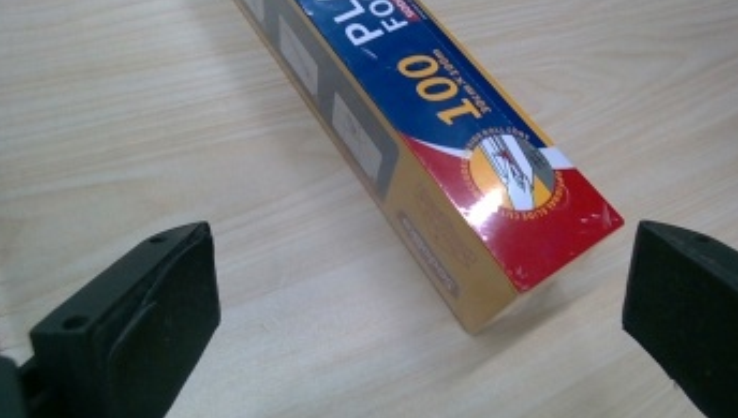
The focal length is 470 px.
Question: Locate the box with one point.
Answer: (425, 129)

